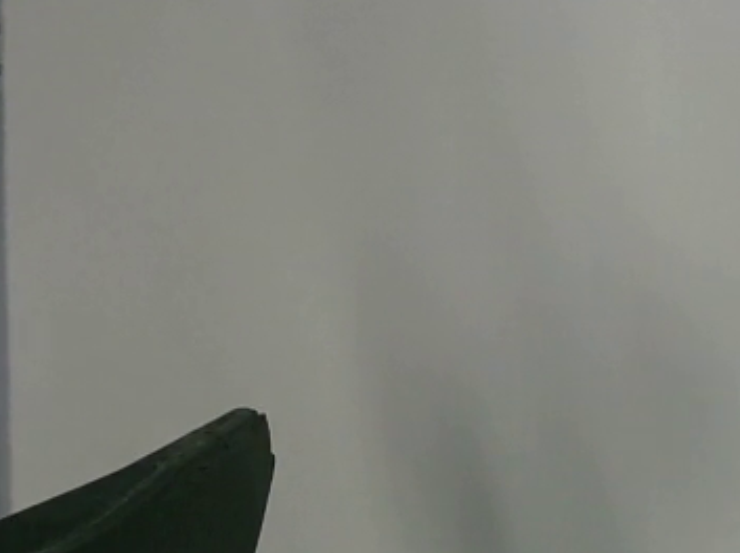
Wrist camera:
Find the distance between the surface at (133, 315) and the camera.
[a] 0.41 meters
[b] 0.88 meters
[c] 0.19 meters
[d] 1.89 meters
a
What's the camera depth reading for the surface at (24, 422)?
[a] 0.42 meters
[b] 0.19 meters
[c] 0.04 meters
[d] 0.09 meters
a
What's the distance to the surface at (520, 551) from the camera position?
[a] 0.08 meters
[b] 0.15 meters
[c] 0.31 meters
c
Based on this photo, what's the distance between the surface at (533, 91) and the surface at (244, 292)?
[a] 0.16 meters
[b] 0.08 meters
a
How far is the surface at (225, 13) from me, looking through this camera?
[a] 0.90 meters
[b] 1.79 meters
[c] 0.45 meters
c
